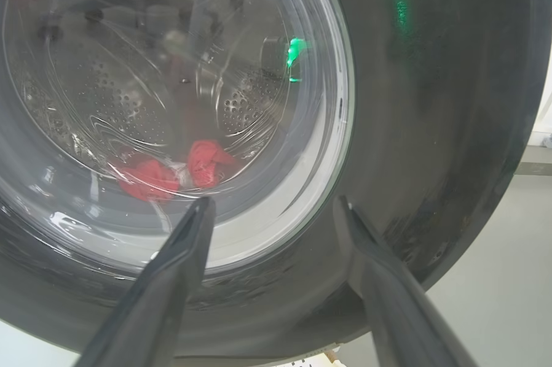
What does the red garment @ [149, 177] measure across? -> roughly 2.8 in
